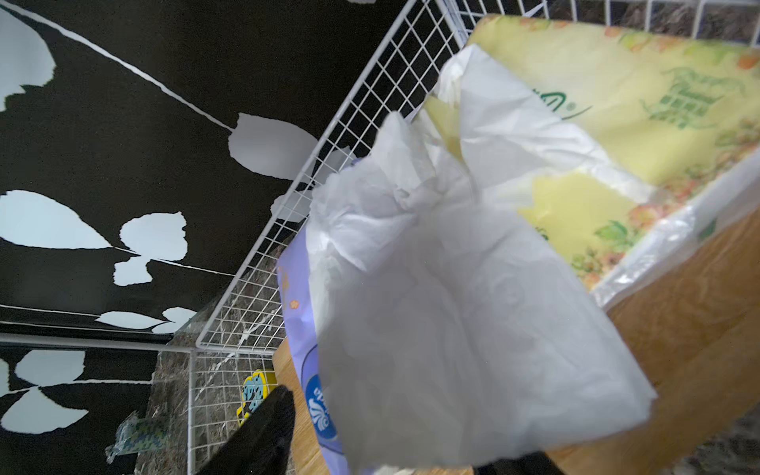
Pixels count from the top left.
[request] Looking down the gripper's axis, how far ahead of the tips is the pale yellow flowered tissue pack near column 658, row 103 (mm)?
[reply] 32 mm ahead.
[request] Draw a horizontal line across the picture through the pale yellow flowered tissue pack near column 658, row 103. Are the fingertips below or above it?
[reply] The fingertips appear below the pale yellow flowered tissue pack near column 658, row 103 in the picture.
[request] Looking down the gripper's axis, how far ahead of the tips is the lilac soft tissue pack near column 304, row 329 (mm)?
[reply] 44 mm ahead.
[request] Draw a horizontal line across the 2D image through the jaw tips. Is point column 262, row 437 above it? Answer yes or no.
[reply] No.
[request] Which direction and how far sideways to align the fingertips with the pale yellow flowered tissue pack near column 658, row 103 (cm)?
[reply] Close to 8.9 cm to the right.
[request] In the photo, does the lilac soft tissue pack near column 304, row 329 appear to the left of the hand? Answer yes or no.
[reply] yes
